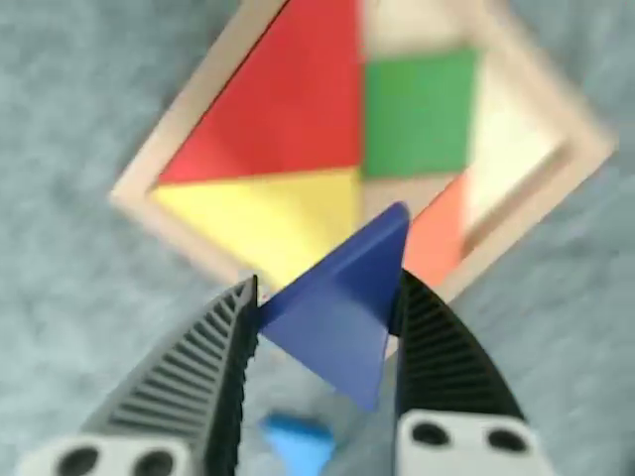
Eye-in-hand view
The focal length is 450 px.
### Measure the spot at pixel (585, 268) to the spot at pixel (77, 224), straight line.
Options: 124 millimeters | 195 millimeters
195 millimeters

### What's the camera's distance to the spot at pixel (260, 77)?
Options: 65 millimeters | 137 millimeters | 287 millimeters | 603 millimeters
137 millimeters

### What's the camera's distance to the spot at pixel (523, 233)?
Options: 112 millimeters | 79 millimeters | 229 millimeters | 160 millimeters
160 millimeters

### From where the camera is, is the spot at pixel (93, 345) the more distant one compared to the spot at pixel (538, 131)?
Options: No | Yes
Yes

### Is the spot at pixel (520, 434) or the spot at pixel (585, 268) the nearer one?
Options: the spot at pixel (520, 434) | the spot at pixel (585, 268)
the spot at pixel (520, 434)

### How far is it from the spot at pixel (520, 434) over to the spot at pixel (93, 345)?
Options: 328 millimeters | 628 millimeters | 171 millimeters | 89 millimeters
171 millimeters

